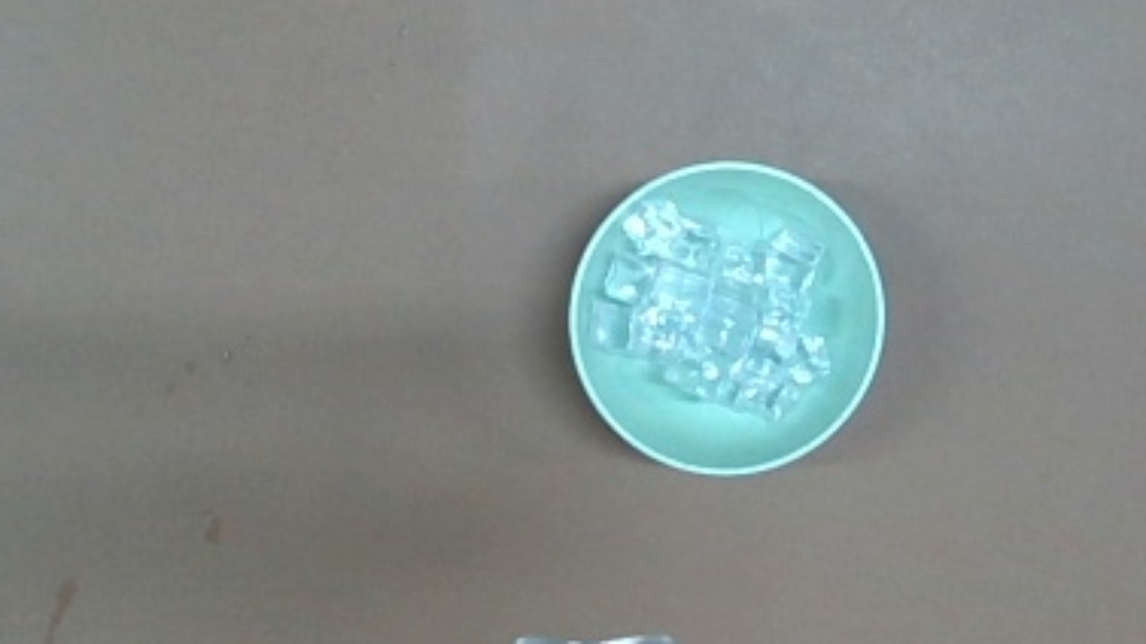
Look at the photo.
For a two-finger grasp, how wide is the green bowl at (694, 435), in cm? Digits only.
13.6
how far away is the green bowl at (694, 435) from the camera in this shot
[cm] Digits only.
53.3
